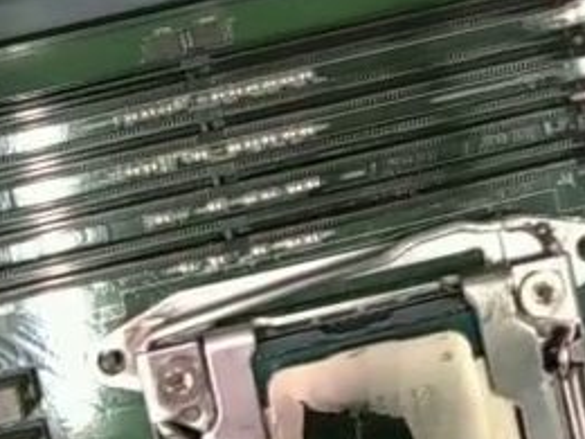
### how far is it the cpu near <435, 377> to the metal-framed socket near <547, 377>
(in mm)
22 millimeters

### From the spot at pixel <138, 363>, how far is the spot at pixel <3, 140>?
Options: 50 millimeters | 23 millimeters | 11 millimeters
50 millimeters

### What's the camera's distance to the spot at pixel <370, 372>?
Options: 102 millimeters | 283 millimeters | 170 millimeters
170 millimeters

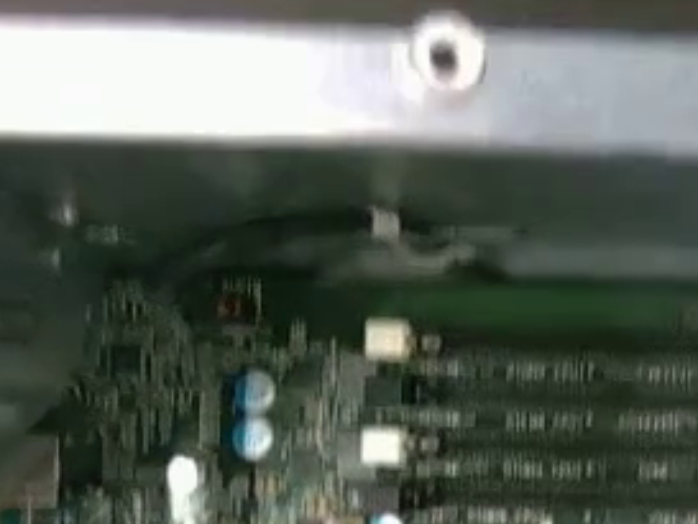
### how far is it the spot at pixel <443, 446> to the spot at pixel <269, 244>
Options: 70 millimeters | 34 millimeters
70 millimeters

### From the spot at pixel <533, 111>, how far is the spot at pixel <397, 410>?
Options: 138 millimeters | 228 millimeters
138 millimeters

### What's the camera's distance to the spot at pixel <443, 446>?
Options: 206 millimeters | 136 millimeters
206 millimeters

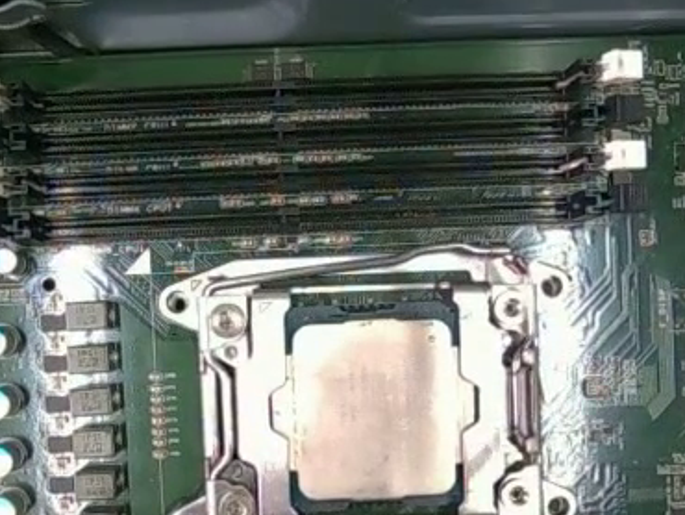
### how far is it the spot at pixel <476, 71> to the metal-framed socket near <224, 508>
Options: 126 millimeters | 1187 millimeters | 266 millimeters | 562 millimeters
126 millimeters

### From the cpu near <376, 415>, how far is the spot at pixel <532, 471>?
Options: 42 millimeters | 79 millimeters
42 millimeters

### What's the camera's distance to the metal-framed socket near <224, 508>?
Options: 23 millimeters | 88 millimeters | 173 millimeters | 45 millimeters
173 millimeters

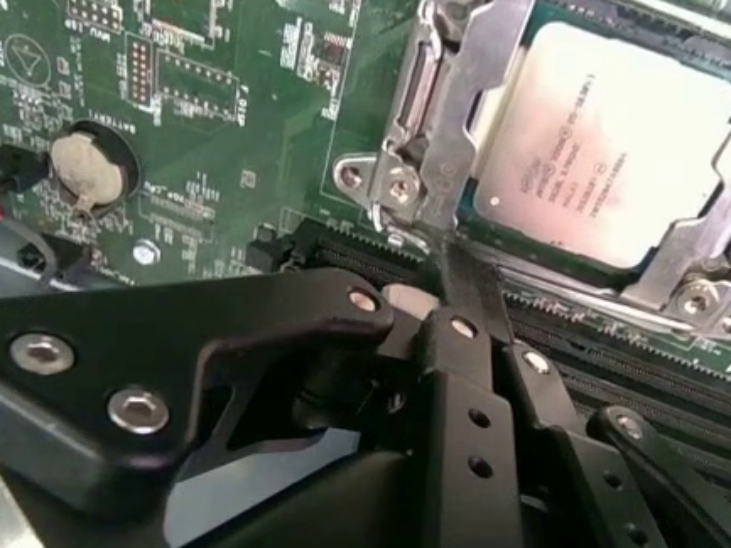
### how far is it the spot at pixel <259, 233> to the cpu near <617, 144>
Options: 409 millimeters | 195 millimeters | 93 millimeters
93 millimeters

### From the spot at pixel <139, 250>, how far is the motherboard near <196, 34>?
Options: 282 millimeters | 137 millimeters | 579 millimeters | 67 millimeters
67 millimeters

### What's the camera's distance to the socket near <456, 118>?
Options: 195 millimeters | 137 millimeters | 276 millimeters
137 millimeters

